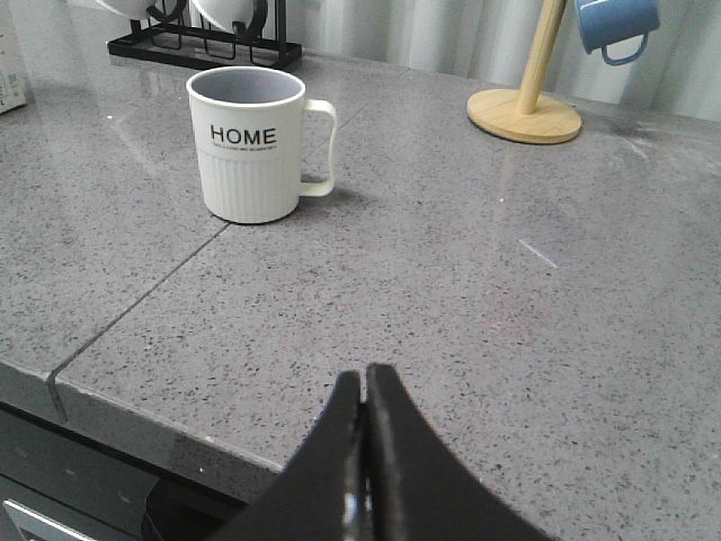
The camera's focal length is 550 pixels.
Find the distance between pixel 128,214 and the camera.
42.6 cm
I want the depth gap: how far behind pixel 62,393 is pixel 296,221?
13.6 cm
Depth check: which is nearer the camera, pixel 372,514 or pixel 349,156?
pixel 372,514
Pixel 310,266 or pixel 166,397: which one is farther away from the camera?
pixel 310,266
